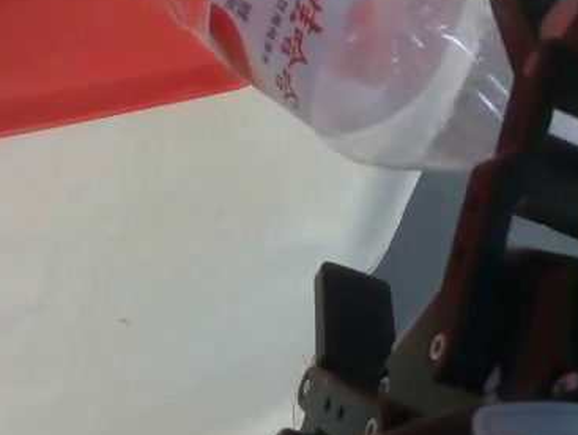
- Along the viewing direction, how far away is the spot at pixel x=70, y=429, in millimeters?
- About 629 mm.
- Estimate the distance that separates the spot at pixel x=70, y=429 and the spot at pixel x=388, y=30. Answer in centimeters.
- About 44.6 cm.
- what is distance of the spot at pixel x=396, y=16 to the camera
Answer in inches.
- About 10.4 in.
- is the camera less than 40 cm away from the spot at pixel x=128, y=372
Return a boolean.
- False
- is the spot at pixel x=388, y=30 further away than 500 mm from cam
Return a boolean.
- False
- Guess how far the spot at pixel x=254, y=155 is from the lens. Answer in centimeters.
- About 58.3 cm.
